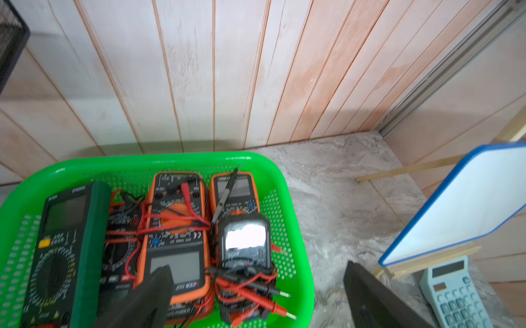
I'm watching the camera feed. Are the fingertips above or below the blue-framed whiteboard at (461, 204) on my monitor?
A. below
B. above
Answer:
A
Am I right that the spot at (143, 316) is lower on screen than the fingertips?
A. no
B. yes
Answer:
B
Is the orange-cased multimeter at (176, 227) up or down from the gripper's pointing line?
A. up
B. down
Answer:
B
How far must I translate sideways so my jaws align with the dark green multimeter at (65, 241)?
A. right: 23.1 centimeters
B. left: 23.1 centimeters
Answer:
B
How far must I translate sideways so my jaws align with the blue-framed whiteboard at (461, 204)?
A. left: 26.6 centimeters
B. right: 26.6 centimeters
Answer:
B
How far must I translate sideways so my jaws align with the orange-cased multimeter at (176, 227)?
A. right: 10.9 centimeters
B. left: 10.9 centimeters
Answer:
B
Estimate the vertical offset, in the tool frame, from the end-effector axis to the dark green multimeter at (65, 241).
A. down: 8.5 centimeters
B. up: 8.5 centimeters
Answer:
A
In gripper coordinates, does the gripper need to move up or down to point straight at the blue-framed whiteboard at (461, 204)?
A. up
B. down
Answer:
B
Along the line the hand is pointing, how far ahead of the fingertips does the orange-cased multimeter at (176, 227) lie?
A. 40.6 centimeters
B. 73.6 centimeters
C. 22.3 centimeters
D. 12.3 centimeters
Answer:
D
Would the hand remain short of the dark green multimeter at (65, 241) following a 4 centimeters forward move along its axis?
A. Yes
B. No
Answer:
A
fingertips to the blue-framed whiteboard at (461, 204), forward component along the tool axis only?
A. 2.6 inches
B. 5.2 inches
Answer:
B
